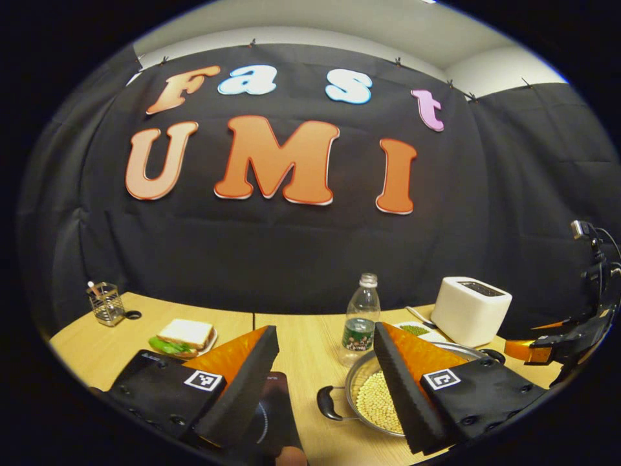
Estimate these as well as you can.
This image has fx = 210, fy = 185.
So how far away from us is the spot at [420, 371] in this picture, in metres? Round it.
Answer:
0.07
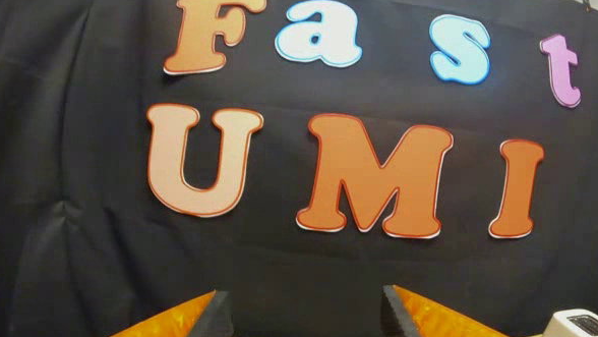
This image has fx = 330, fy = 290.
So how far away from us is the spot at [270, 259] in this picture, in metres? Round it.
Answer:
0.67
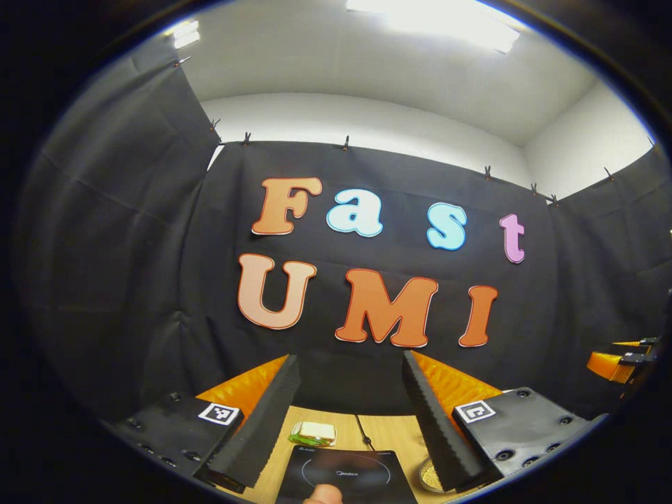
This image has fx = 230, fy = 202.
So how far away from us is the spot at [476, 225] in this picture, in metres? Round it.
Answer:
0.69
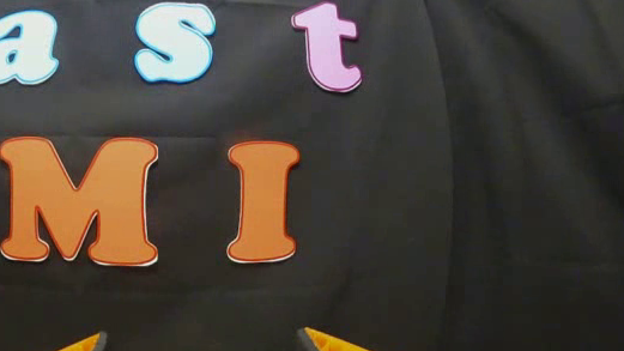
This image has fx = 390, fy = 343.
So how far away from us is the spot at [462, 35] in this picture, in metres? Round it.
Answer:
1.05
